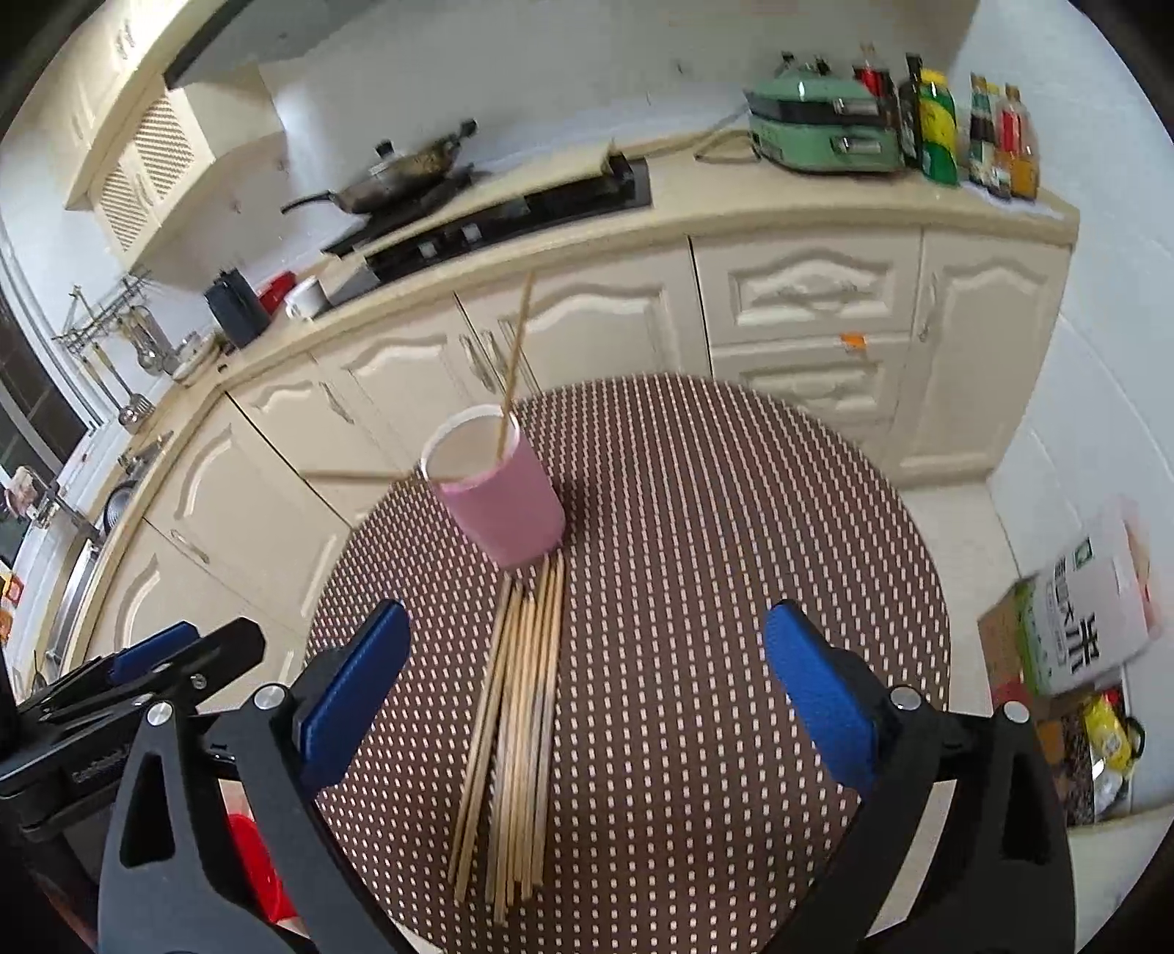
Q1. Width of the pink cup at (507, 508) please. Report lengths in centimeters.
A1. That'd be about 7.4 cm.

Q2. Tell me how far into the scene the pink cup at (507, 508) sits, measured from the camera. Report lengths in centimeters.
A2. 31.8 cm.

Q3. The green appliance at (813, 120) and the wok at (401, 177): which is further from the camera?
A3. Farther: the wok

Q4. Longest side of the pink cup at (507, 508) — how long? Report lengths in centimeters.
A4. Estimated 13.1 cm.

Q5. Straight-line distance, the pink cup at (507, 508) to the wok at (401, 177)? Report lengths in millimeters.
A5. roughly 801 mm

